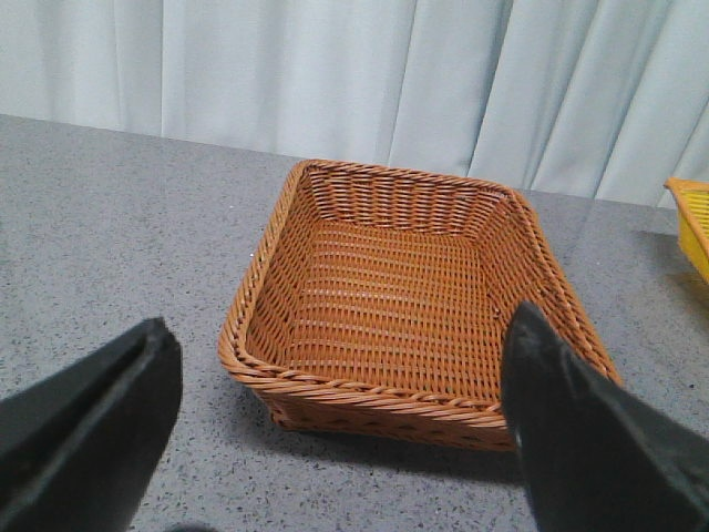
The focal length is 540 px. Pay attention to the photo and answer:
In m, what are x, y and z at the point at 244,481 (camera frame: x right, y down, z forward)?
(-0.064, 0.137, 0.313)

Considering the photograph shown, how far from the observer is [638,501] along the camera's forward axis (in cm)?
7.1

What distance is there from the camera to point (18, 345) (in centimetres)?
38.1

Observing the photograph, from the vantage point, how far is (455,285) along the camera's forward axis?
0.506 m

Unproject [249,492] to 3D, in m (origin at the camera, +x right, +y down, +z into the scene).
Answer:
(-0.059, 0.141, 0.307)

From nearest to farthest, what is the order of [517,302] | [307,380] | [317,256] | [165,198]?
[307,380] → [517,302] → [317,256] → [165,198]

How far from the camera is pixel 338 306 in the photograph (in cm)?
45.2

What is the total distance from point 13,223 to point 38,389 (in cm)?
52.0

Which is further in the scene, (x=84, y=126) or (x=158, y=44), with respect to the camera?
(x=84, y=126)

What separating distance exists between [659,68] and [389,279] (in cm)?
47.9

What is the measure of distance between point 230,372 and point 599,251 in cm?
49.4

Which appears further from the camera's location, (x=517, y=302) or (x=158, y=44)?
(x=158, y=44)

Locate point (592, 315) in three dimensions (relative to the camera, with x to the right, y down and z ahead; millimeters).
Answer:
(222, 69, 513)

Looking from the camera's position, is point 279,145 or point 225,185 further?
point 279,145

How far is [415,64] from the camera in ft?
2.272

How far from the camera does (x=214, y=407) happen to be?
14.03 inches

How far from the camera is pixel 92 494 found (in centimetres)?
7.6

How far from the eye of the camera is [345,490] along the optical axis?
1.040 ft

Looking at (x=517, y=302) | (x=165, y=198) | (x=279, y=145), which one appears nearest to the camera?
(x=517, y=302)

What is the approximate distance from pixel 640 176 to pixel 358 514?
25.96 inches

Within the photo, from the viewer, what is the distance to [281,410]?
0.329 m

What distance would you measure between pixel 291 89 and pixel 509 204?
335 mm

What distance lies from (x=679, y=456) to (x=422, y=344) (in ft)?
1.181
